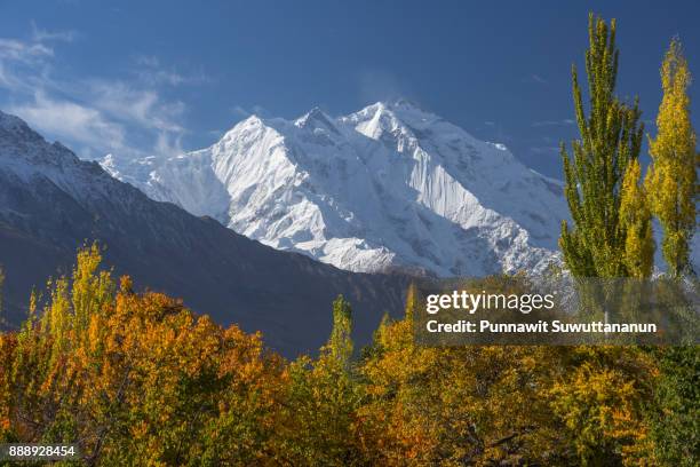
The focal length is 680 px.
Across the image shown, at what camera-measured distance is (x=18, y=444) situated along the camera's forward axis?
57.7ft

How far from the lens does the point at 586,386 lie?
87.5 feet

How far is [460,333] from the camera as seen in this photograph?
29.2m

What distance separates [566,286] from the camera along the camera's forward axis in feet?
103

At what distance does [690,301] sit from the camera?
25859mm

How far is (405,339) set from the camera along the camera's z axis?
3359 cm

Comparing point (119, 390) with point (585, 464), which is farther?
point (585, 464)

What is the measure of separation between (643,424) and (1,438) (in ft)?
72.2

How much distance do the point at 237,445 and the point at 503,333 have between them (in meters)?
13.2

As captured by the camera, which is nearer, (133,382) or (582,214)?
(133,382)

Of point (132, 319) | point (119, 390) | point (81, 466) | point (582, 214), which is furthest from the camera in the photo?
point (582, 214)

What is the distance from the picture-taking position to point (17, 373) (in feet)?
80.8

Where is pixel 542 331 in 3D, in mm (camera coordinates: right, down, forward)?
(8577, 4352, 30297)

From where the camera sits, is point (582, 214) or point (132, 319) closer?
point (132, 319)

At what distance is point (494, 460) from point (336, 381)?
26.8 feet

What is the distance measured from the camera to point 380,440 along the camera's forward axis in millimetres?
27656

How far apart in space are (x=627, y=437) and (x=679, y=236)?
361 inches

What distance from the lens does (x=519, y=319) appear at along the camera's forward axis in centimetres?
3025

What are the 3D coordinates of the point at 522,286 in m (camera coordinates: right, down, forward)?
(7.73, 2.39, 30.58)

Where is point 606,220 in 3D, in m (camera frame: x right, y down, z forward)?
(11.09, -0.57, 29.41)

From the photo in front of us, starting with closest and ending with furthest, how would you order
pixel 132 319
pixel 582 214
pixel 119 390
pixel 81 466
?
pixel 81 466, pixel 119 390, pixel 132 319, pixel 582 214

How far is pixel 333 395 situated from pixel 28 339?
12.5m

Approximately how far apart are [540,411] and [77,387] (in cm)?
1912
